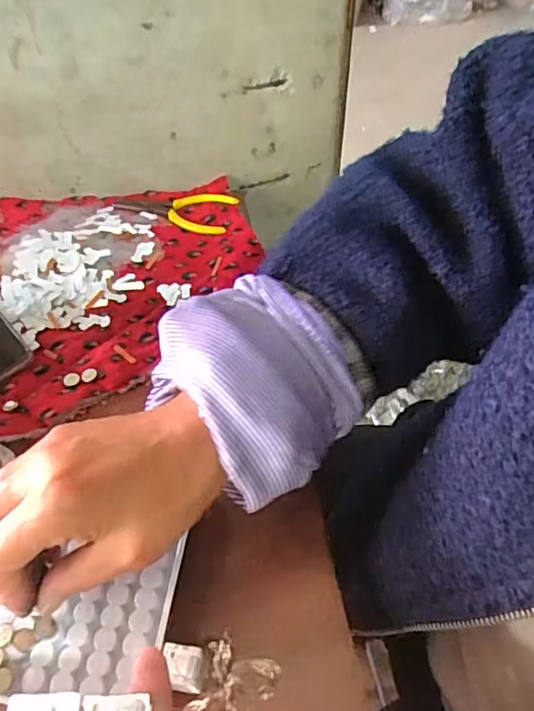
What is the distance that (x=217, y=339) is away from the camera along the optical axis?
0.278 m

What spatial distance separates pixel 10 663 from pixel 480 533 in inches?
9.67

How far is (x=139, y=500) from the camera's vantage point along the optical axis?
255 mm

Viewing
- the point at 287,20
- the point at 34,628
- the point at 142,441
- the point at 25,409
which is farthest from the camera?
the point at 287,20

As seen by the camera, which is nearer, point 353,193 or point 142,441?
point 142,441

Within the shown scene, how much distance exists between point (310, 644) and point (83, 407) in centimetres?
21.8

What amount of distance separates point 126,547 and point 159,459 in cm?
4.4

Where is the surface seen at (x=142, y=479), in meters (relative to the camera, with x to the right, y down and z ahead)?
(-0.058, 0.058, 0.256)

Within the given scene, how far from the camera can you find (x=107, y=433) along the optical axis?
0.271 m

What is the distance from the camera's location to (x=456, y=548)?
26.3 centimetres

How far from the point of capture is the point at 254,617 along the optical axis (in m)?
0.308

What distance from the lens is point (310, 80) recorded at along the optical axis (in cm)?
51.1

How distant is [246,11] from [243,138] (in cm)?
11.1

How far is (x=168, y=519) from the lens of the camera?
0.866 ft

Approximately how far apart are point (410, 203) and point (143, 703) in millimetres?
271

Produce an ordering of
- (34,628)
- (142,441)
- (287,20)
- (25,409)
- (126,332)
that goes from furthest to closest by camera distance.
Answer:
(287,20), (126,332), (25,409), (34,628), (142,441)

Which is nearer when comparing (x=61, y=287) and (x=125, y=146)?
(x=61, y=287)

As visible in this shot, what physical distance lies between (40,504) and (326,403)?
147 millimetres

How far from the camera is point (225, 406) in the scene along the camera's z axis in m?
0.265

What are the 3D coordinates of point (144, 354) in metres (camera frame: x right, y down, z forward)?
(-0.095, -0.001, 0.424)

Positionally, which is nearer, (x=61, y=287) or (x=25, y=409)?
(x=25, y=409)

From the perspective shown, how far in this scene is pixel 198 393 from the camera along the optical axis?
0.266 metres

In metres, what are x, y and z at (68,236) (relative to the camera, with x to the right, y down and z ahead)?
(-0.184, -0.110, 0.501)
